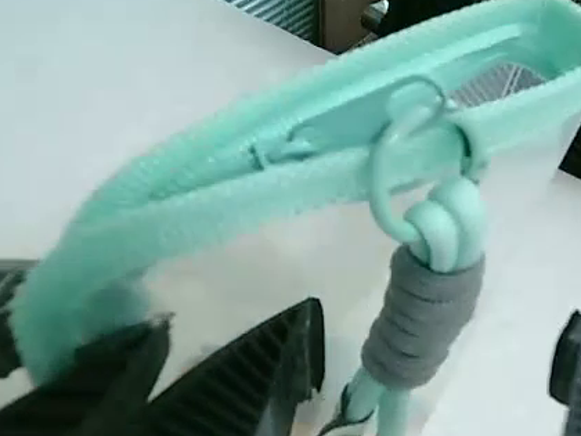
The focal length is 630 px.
1. Estimate the camera's range to the spot at (x=183, y=422). Report lengths in m. Just the number.
0.10
2. Let me know the depth of the spot at (x=206, y=432). Report lengths in m. Just the number.
0.10
3. the depth at the spot at (x=288, y=54)? Report lengths in m. Just the number.
0.47
4. Estimate how far the spot at (x=288, y=54) lies from the spot at (x=183, y=422) in the physical scene. Report lengths in m. Just the number.
0.40
